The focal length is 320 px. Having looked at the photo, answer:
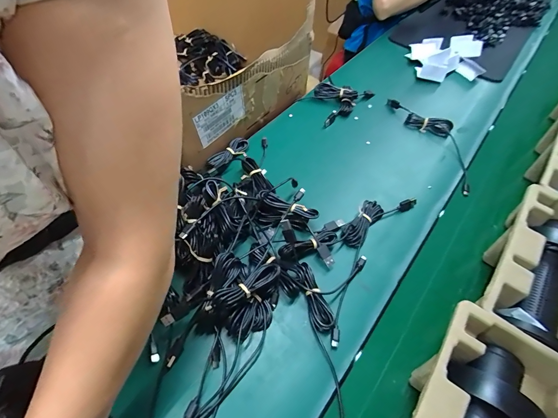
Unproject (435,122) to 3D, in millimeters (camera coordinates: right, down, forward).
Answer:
(312, -172, 639)

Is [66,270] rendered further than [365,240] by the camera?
No

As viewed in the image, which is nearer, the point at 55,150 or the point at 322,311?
the point at 55,150

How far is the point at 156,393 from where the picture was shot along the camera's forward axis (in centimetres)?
35.5

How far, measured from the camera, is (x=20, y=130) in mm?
153

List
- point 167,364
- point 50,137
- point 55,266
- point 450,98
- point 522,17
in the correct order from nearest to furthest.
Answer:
point 50,137, point 55,266, point 167,364, point 450,98, point 522,17

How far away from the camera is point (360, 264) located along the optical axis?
1.500ft

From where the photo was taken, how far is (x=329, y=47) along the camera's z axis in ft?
5.176

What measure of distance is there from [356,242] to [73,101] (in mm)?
397

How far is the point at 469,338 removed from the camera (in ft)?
1.009

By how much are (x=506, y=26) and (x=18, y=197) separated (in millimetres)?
1198

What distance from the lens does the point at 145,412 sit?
346 mm

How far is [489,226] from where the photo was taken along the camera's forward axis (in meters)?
0.534

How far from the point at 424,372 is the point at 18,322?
38.4 centimetres

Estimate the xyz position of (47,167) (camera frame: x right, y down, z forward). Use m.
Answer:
(-0.124, -0.022, 0.173)

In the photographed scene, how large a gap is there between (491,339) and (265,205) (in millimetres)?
315

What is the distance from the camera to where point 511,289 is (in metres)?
0.348

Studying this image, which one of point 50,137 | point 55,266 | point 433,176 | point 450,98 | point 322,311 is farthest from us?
point 450,98

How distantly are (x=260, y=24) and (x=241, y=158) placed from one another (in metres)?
0.352

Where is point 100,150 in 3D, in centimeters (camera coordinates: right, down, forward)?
(-9.4, -3.0, 16.9)

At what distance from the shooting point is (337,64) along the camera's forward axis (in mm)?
1289

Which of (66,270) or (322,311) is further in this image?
(322,311)

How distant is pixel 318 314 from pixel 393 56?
74.5 cm
